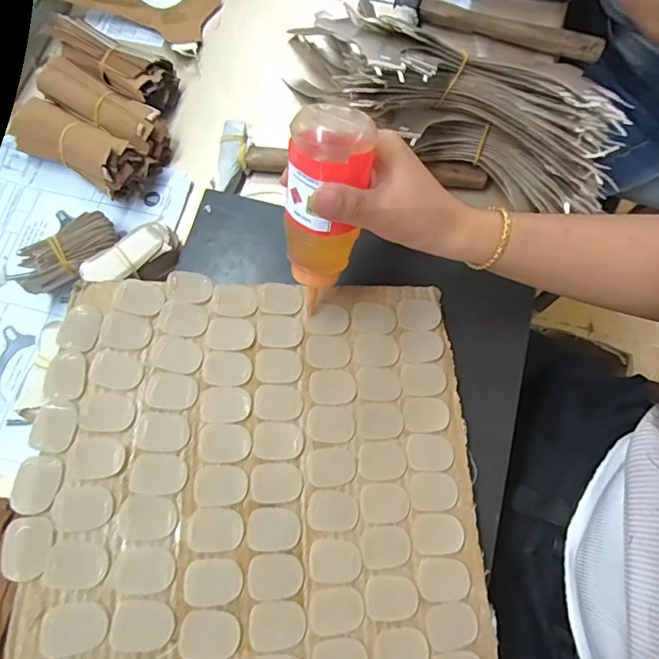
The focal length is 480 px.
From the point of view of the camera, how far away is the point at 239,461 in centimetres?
32.8

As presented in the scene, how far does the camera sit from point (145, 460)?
317mm

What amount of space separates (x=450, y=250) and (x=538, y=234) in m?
0.062

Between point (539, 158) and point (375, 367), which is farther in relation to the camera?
point (539, 158)

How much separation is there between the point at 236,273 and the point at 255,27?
0.297 meters

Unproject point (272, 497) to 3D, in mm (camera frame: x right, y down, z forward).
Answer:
(-38, 112, 323)

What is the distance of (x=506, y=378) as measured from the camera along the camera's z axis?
1.288ft

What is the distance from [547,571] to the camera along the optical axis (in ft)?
1.189

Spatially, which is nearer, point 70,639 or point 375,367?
point 70,639

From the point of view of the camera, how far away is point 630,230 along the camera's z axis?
12.93 inches

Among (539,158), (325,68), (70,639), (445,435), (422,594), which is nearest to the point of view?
(70,639)

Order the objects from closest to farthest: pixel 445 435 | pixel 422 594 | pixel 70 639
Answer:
1. pixel 70 639
2. pixel 422 594
3. pixel 445 435

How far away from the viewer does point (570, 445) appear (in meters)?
0.417

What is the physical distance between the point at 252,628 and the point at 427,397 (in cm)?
19.2

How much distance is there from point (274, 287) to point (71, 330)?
0.485 feet

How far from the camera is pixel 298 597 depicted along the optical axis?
0.304 meters

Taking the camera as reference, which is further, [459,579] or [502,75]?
[502,75]

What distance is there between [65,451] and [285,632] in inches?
7.05

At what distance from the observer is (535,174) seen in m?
0.431

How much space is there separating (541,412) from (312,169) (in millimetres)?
341

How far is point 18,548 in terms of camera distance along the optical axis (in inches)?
11.15

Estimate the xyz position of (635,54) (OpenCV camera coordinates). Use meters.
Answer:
(0.353, -0.317, 0.556)

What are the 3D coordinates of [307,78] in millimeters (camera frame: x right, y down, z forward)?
(-22, -259, 499)
